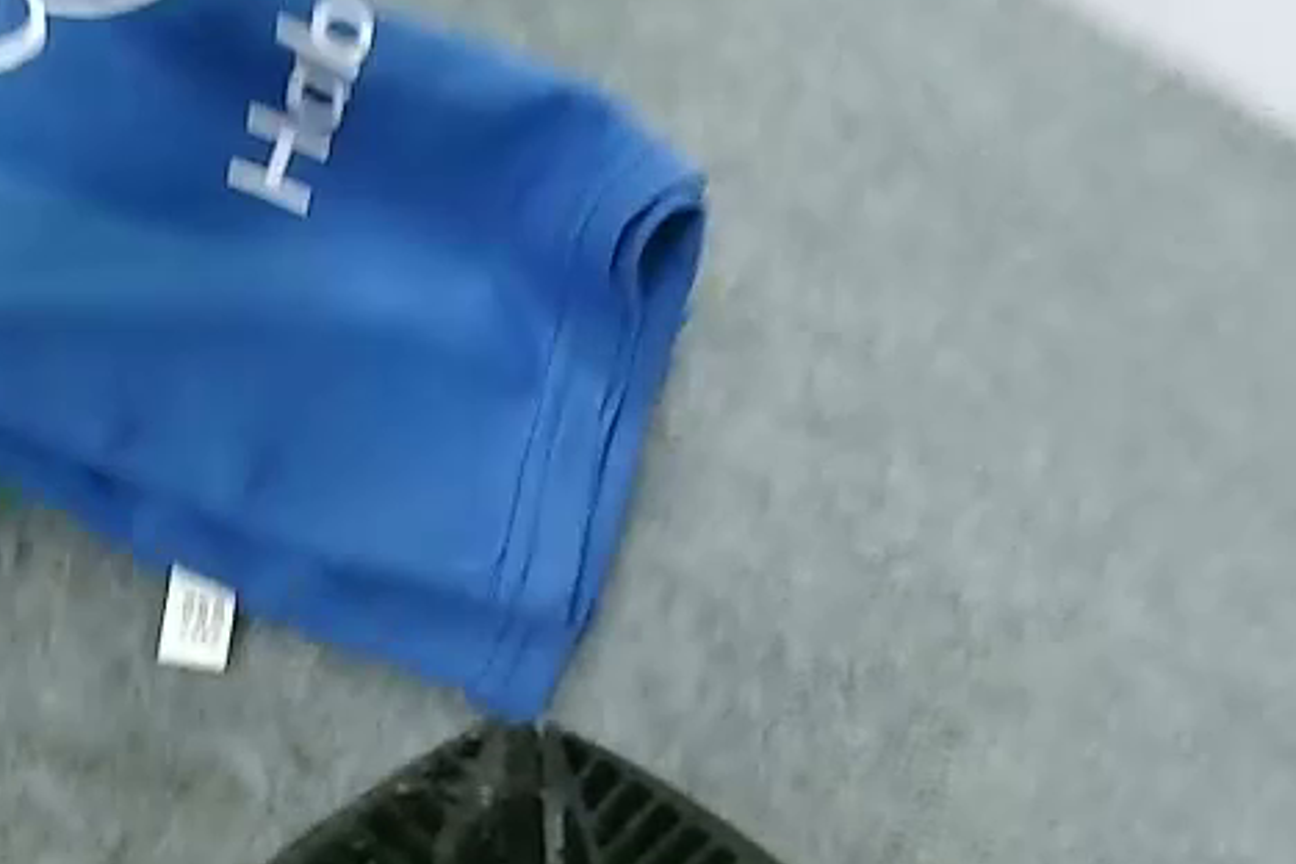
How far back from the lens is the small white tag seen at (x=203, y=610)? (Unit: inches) 10.7 in.
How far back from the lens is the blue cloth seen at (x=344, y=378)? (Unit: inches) 11.6 in.
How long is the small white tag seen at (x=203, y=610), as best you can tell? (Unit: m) 0.020 m.
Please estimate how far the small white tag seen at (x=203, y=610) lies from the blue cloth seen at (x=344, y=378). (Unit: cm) 6.4 cm.
